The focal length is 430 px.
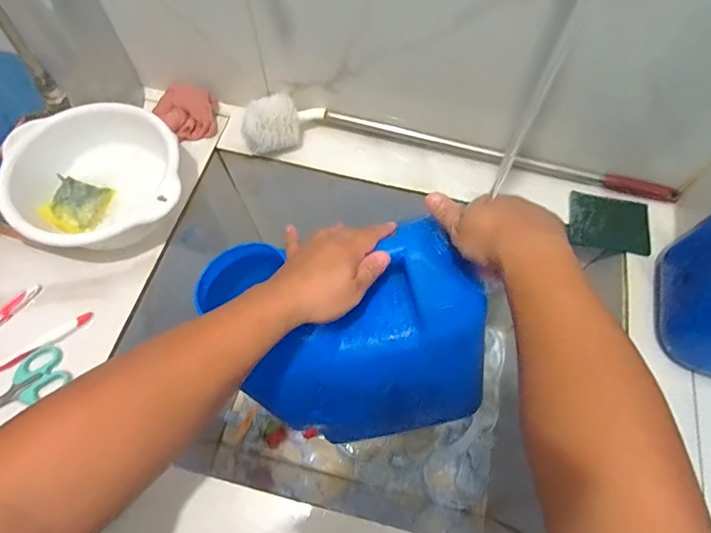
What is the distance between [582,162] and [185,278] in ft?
1.881

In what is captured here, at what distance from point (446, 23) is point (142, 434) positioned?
0.477 meters

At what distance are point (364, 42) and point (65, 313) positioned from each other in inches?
19.04

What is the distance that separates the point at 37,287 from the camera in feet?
1.757

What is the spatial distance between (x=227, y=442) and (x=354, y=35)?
74.0 cm

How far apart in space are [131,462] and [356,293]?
0.755 feet

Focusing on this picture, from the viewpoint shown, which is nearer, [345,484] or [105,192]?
[105,192]

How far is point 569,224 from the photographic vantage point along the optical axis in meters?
0.585

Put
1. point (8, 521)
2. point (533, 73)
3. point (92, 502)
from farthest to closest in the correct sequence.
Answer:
point (533, 73), point (92, 502), point (8, 521)

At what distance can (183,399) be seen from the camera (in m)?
0.304

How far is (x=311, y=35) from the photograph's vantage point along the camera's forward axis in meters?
0.539

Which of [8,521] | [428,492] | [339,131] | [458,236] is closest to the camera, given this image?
[8,521]

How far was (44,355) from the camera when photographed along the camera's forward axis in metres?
0.503

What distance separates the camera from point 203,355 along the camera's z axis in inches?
12.71

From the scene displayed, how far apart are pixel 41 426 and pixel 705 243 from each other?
619 millimetres

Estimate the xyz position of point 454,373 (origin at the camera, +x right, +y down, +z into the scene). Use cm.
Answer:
(12.2, 13.1, 53.4)

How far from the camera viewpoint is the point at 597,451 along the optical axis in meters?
0.232

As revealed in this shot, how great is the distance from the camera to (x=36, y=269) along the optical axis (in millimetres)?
558

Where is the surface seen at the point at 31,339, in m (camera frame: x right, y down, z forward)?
(-0.381, 0.086, 0.510)

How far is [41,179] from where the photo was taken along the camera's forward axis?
0.569 m

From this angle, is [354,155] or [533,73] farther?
[354,155]

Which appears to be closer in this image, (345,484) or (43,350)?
(43,350)

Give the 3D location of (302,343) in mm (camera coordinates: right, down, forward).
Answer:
(-59, 86, 482)
